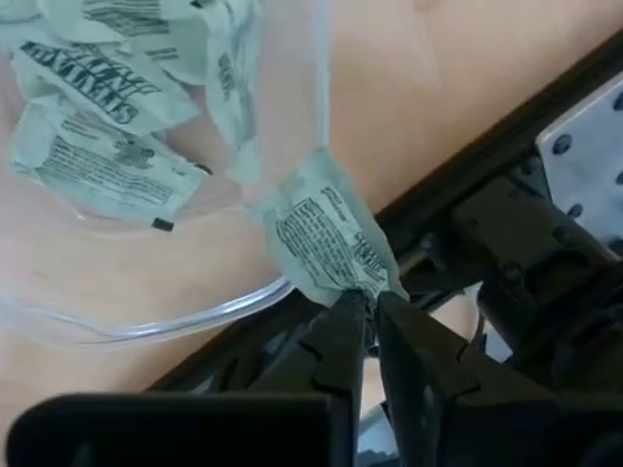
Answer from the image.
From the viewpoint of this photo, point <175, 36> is 4.7 inches away.
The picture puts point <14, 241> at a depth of 6.2 inches.
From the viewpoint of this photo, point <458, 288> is 7.9 inches away.
